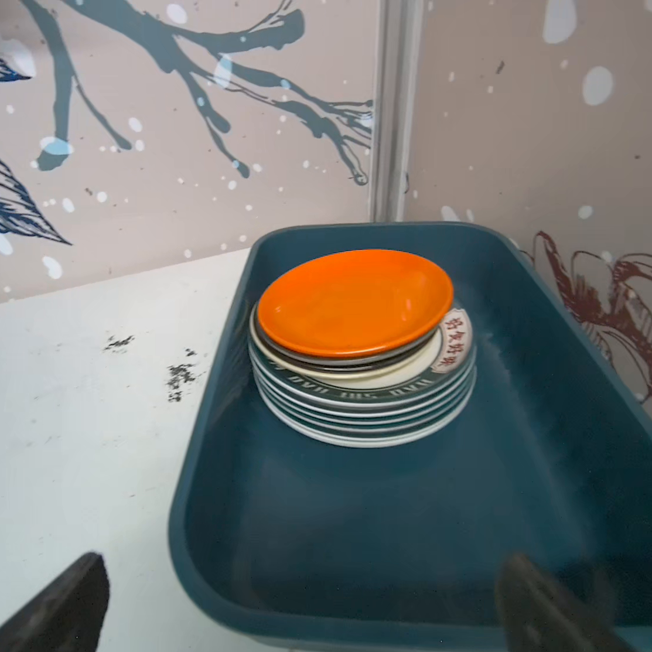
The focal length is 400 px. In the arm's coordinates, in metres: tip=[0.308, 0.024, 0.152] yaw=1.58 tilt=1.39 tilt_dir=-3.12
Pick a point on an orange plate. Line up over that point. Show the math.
Orange plate: at (354, 303)
Going straight down, the gripper lands: below the image
Error right in the image: about 0.039 m
Error up in the image: about 0.228 m
Image right, in the arm's axes = (cos(yaw), sin(yaw)) = (cos(1.58), sin(1.58)) = (-0.009, 1.000)
Image up, in the arm's axes = (-sin(yaw), cos(yaw)) = (-1.000, -0.009)
Move = error right * image right + error up * image up = 0.039 * (-0.009, 1.000) + 0.228 * (-1.000, -0.009) = (-0.228, 0.037) m
New position = tip + move = (0.308, 0.024) + (-0.228, 0.037) = (0.080, 0.061) m
Distance to move = sqrt((-0.228)^2 + 0.037^2) = 0.231 m
Lined up to begin with (within 0.02 m)? 0.231 >= 0.02, so no
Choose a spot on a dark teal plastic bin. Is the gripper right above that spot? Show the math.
Dark teal plastic bin: at (334, 549)
Going straight down, the gripper lands: below the image
Error right in the image: about 0.010 m
Error up in the image: about 0.075 m
Image right, in the arm's axes = (cos(yaw), sin(yaw)) = (cos(1.58), sin(1.58)) = (-0.009, 1.000)
Image up, in the arm's axes = (-sin(yaw), cos(yaw)) = (-1.000, -0.009)
Move = error right * image right + error up * image up = 0.010 * (-0.009, 1.000) + 0.075 * (-1.000, -0.009) = (-0.075, 0.009) m
New position = tip + move = (0.308, 0.024) + (-0.075, 0.009) = (0.233, 0.033) m
Distance to move = sqrt((-0.075)^2 + 0.009^2) = 0.076 m
Lined up (within 0.02 m)? 0.076 >= 0.02, so no
